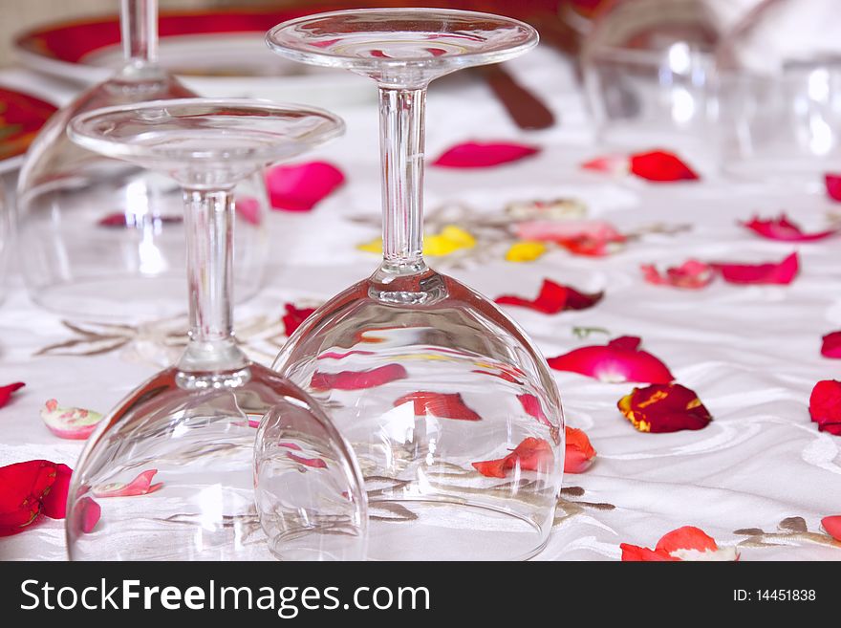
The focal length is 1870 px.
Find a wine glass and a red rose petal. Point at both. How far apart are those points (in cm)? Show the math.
Wine glass: at (425, 326), depth ~ 50.2 cm
Red rose petal: at (614, 362), depth ~ 62.0 cm
Difference across the image ~ 6.4 cm
Depth difference = 62.0 - 50.2 = 11.8 cm
Straight-line distance = sqrt(difference across the image**2 + depth difference**2) = sqrt(6.4**2 + 11.8**2) = 13.4 cm
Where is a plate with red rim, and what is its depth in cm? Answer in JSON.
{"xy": [195, 54], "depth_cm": 101.4}
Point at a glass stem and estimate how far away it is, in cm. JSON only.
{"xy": [210, 291], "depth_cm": 46.1}
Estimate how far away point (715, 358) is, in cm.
63.7
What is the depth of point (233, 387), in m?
0.470
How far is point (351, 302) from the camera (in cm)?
50.7
